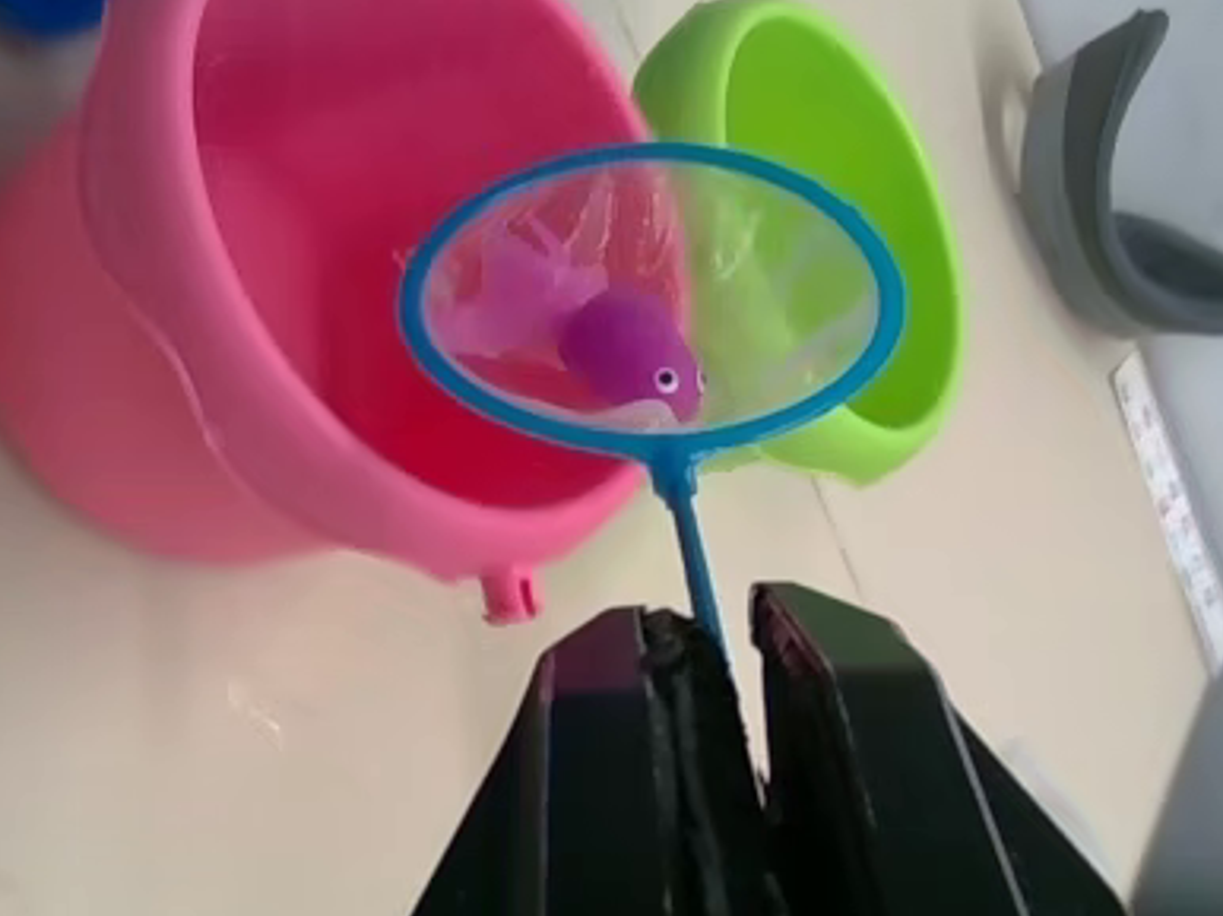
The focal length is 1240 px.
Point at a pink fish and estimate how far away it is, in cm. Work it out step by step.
Pixel: (632, 350)
Edges: (480, 292), (702, 385)
Size in the image = sqrt((702 - 480)**2 + (385 - 292)**2) = 241 px
Actual size ~ 3.5 cm
Depth = focal length * actual size / size in the image = 1240 * 3.5 / 241 = 18.0 cm
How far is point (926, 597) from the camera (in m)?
0.468
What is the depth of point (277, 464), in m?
0.177
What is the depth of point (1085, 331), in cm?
67.4
